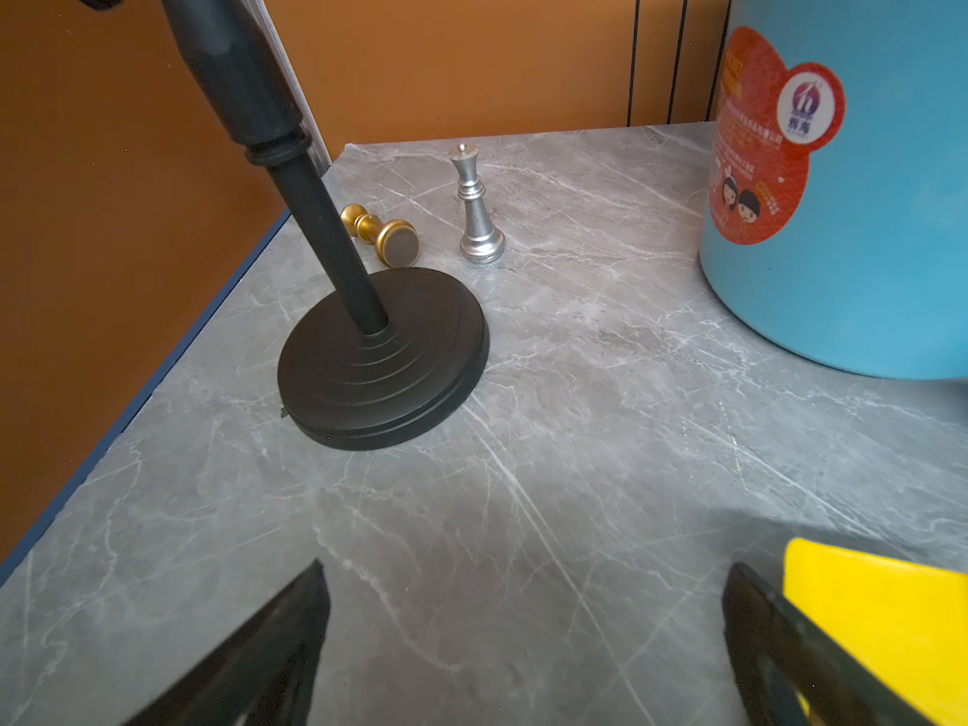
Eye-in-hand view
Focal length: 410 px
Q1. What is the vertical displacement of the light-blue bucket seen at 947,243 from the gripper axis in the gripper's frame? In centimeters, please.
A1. up by 5.9 centimetres

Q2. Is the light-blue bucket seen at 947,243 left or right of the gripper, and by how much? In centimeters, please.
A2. right by 13.7 centimetres

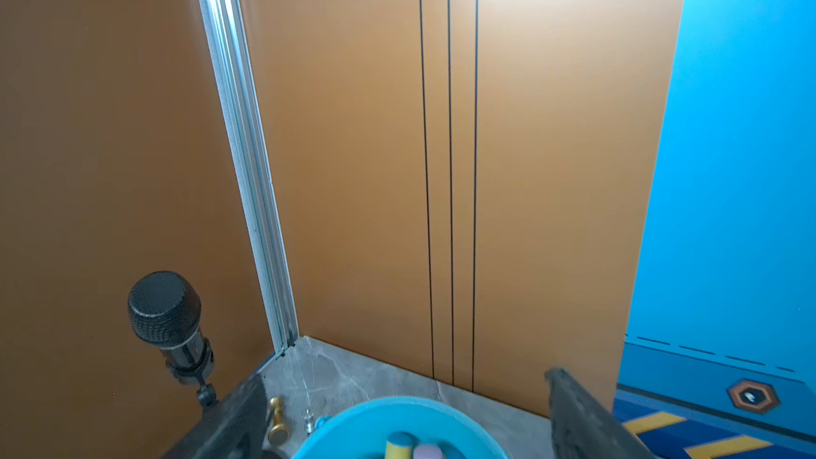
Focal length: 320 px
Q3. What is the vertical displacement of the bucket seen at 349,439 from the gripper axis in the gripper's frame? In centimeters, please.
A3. down by 24.1 centimetres

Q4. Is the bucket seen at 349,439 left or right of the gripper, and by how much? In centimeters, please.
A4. left by 5.9 centimetres

